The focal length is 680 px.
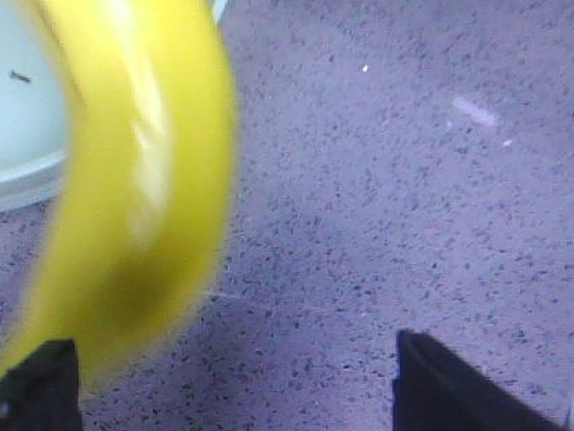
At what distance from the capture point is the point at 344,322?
11.15 inches

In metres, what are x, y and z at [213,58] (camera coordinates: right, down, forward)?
(-0.016, -0.034, 0.145)

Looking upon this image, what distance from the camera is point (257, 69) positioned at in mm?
316

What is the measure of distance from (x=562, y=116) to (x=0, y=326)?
0.270m

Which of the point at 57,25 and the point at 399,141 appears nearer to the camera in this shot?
the point at 57,25

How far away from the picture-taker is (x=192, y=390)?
262mm

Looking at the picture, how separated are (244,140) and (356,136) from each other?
0.052m

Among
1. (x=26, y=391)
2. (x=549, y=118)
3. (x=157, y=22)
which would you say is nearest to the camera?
(x=26, y=391)

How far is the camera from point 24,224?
0.884 ft

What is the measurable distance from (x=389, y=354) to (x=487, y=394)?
0.633 ft

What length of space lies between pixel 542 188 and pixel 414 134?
63 millimetres

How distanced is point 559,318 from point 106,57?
238 mm

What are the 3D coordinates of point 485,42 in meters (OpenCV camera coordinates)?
(0.097, -0.085, 0.345)

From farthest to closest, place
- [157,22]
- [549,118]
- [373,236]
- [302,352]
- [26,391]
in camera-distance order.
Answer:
[549,118] → [373,236] → [302,352] → [157,22] → [26,391]

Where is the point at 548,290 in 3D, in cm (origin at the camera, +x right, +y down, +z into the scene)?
(11.3, 3.3, 30.6)

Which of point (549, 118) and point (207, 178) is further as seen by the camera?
point (549, 118)

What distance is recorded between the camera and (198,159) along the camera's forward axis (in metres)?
0.144

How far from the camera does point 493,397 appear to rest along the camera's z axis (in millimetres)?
93

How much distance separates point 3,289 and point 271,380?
111 millimetres

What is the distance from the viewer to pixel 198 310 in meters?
0.273

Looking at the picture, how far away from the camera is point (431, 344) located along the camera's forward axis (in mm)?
113

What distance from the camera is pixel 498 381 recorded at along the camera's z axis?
11.34 inches

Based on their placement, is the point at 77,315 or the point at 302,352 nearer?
the point at 77,315
